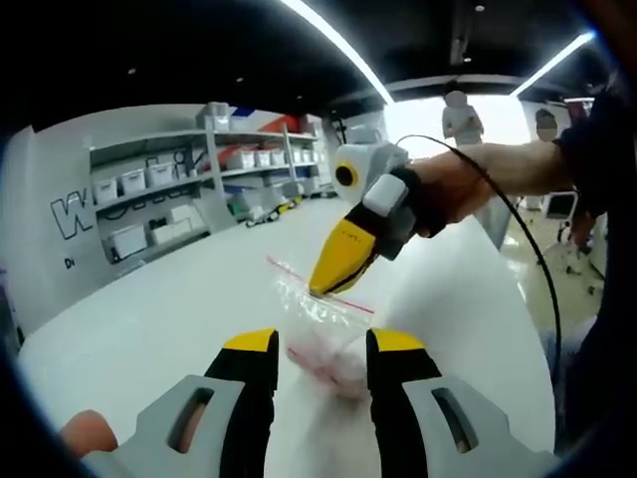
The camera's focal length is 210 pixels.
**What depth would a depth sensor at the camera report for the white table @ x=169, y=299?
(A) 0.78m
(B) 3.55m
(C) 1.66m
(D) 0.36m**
(D) 0.36m

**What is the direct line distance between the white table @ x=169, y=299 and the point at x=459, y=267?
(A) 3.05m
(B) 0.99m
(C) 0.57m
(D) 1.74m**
(C) 0.57m

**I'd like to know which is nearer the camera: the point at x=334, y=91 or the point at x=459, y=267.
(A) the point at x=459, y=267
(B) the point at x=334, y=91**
(A) the point at x=459, y=267

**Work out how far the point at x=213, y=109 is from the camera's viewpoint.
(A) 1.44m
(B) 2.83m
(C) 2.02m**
(C) 2.02m

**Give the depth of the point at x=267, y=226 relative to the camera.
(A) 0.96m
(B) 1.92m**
(A) 0.96m

